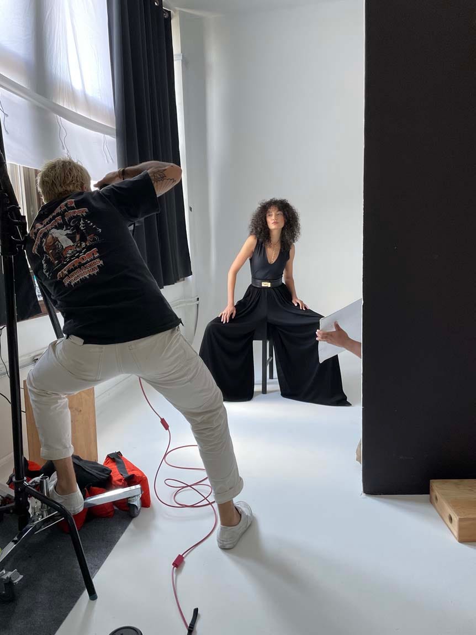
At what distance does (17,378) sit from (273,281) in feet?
6.52

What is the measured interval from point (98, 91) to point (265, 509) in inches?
95.6

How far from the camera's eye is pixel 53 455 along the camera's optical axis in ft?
4.60

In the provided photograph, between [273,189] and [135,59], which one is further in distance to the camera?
[273,189]

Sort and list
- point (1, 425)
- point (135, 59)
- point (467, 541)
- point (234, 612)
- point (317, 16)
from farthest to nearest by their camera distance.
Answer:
point (317, 16), point (135, 59), point (1, 425), point (467, 541), point (234, 612)

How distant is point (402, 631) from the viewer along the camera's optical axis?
1.11 meters

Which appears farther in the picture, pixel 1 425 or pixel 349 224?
pixel 349 224

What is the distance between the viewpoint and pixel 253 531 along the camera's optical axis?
4.98 feet

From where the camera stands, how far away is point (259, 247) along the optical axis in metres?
3.07

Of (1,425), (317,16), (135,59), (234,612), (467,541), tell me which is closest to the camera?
(234,612)

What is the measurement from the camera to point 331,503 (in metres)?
1.68

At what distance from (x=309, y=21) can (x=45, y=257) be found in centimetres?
344

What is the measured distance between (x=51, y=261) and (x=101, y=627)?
37.3 inches

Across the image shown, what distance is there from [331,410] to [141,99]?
7.54 ft

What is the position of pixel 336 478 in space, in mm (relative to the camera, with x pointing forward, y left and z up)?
(1856, -388, -637)

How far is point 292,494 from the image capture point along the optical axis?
5.71 ft

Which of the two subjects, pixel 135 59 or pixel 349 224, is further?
pixel 349 224

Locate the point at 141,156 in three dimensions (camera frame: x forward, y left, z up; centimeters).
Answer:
(308, 64, 106)

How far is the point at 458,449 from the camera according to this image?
1654 mm

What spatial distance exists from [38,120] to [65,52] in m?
0.48

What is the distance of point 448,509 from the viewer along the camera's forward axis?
1.49 metres

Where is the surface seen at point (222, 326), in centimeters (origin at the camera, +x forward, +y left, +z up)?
(284, 10, -6)

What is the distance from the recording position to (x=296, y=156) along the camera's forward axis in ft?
12.8
